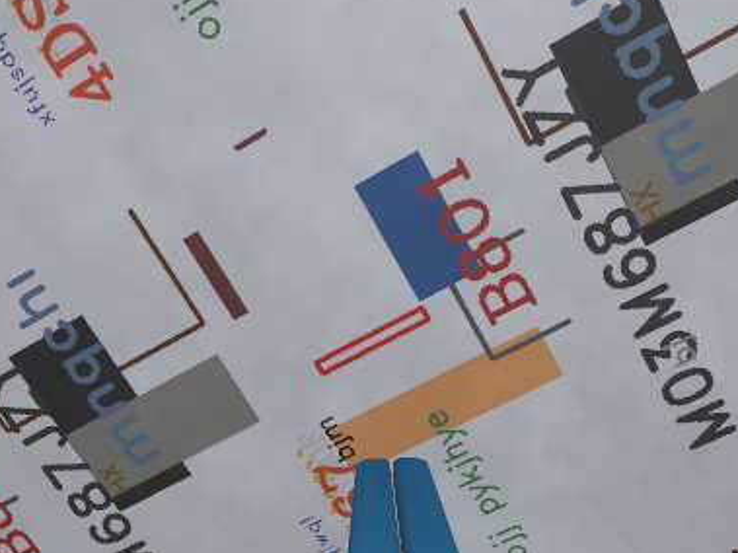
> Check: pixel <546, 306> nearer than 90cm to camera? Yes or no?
yes
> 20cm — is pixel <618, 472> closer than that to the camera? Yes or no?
no
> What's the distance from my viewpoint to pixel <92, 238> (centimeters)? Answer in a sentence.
The camera is 35.1cm from pixel <92, 238>.
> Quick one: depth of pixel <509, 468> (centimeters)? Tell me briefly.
Around 37.1cm.
